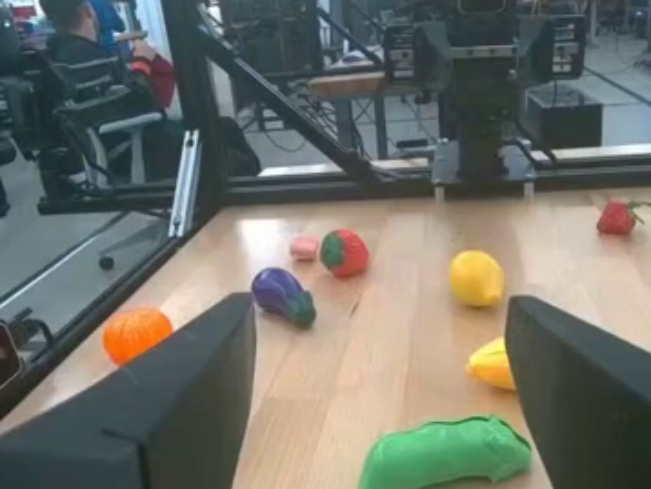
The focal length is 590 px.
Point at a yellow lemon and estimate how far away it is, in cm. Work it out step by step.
Position in the image: (473, 271)
Endpoints: (476, 251), (476, 306)
Span in pixels = 306 - 251 = 55 px
Physical span ≈ 4.4 cm
Distance = focal length × physical span / span in pixels = 590 × 4.4 / 55 = 47.2 cm
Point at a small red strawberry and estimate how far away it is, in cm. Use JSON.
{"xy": [619, 220], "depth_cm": 57.8}
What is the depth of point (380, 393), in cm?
39.2
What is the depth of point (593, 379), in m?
0.080
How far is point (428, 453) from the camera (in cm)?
30.1
